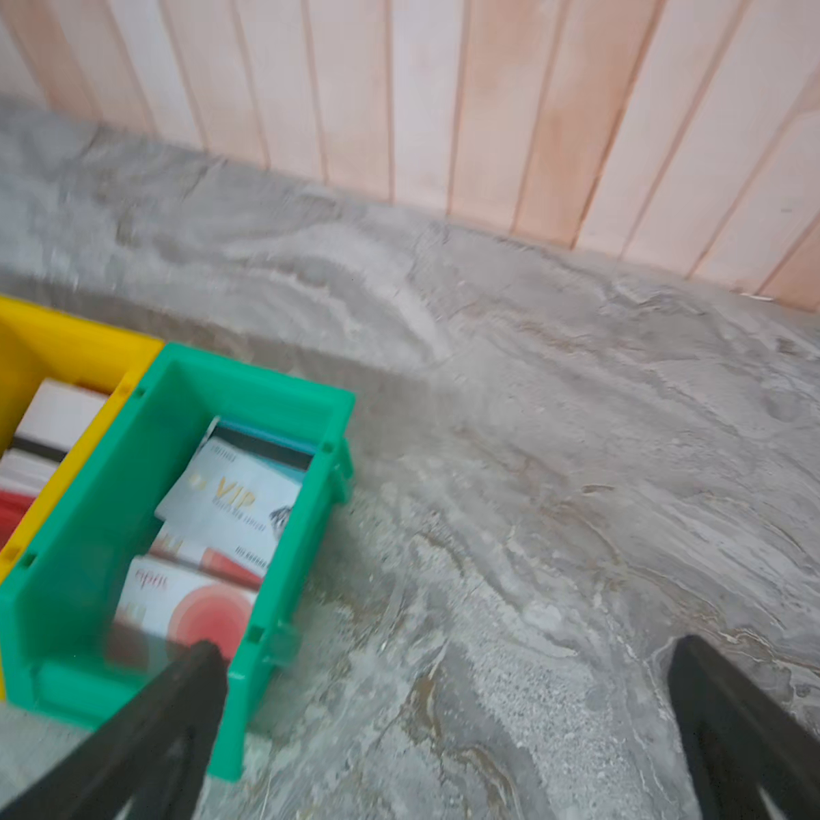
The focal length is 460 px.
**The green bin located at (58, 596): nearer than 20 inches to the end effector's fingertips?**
Yes.

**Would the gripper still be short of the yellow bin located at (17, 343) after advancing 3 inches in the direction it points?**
Yes.

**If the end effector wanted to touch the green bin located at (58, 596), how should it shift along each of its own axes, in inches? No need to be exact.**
Move 8 inches to the left, 4 inches down and 4 inches forward.

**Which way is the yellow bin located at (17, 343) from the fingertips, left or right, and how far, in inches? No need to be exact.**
About 11 inches to the left.

